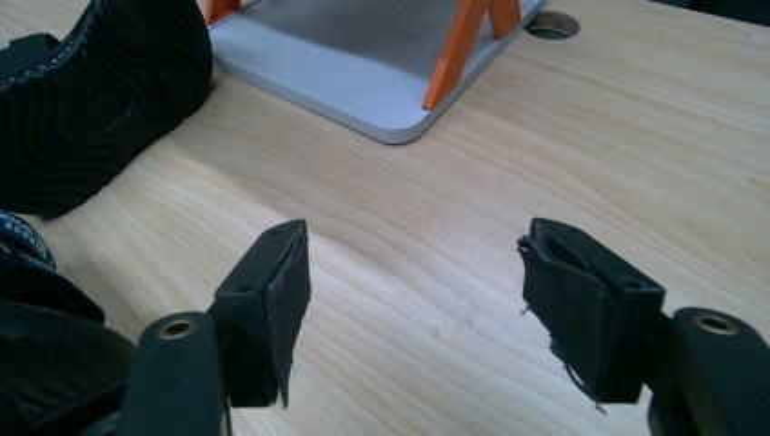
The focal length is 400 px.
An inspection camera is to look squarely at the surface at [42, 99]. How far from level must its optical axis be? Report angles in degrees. 15
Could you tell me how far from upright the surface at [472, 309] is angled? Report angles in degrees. 90
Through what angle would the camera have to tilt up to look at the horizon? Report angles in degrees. 54
